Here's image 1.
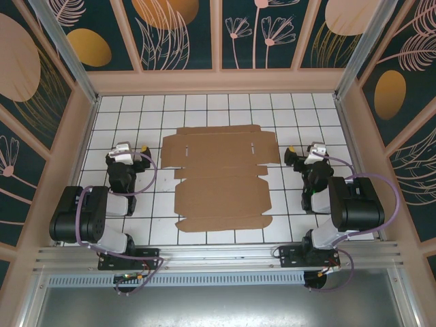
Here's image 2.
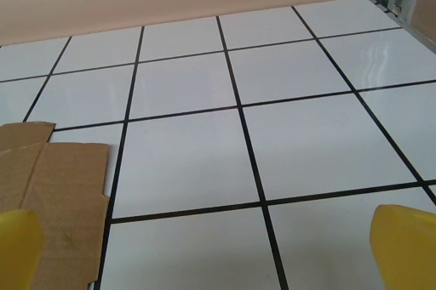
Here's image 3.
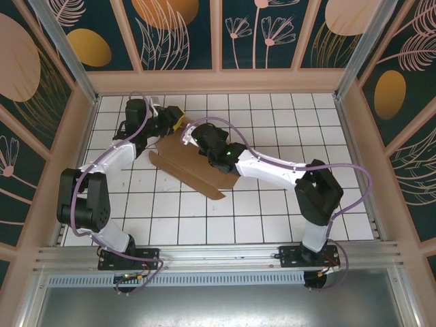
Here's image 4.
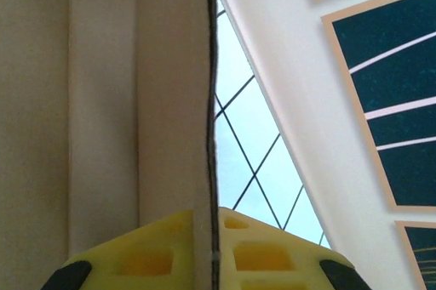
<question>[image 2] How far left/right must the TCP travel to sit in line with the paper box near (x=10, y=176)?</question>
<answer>The off-center distance of the paper box near (x=10, y=176) from the gripper centerline is 5.7 inches left.</answer>
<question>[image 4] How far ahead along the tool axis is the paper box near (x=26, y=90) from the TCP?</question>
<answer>The fingertips would come level with the paper box near (x=26, y=90) after a forward move of 4.6 inches.</answer>
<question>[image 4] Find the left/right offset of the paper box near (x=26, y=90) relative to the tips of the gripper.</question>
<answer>The left/right gap between the gripper fingers and the paper box near (x=26, y=90) measures 4.2 inches left.</answer>
